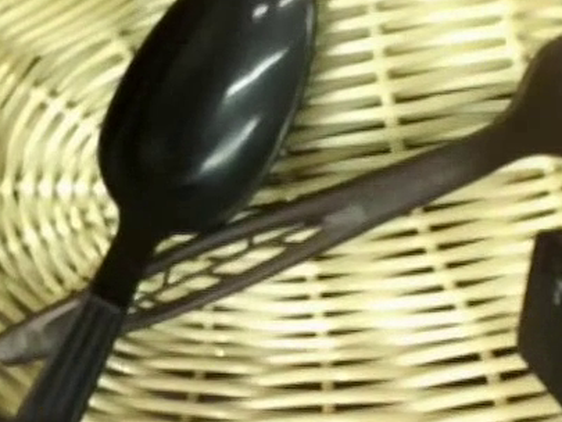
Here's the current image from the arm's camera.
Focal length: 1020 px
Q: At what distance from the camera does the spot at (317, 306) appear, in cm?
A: 23.5 cm
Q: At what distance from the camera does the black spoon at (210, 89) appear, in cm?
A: 20.0 cm
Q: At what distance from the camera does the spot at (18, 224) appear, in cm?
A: 22.7 cm
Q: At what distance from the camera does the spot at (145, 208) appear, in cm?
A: 21.0 cm
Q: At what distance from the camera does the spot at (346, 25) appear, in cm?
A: 21.0 cm
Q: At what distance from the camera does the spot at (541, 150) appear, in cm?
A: 21.1 cm
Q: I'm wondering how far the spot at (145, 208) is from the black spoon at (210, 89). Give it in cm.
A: 2.9 cm
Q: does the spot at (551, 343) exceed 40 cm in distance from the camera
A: No
